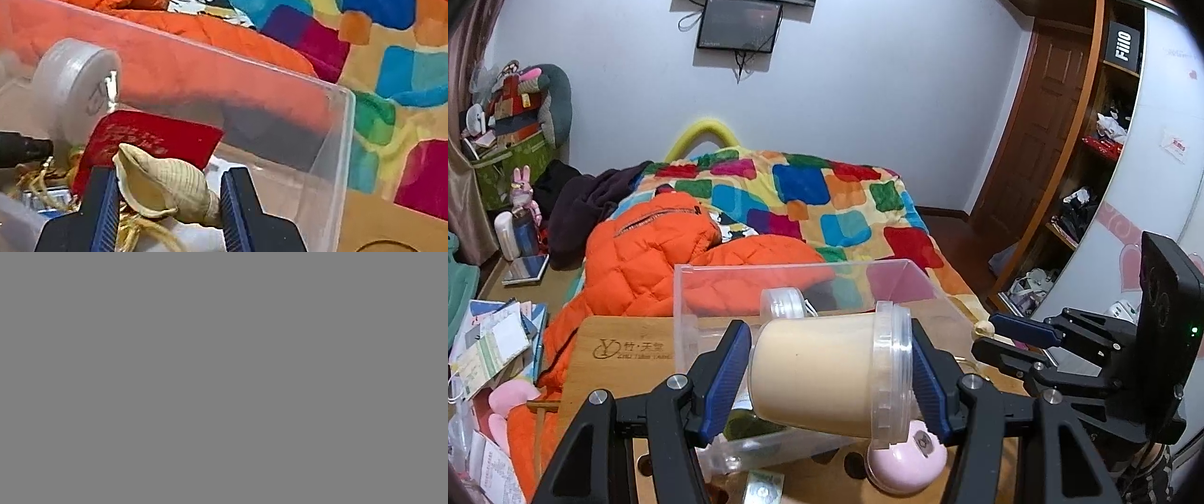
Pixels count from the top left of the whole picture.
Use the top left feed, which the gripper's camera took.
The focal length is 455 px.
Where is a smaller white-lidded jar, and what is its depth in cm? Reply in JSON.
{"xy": [72, 86], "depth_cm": 25.5}
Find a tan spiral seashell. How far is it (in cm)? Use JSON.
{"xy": [164, 187], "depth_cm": 12.2}
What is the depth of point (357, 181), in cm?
48.6
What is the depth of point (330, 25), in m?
0.73
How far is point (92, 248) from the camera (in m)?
0.09
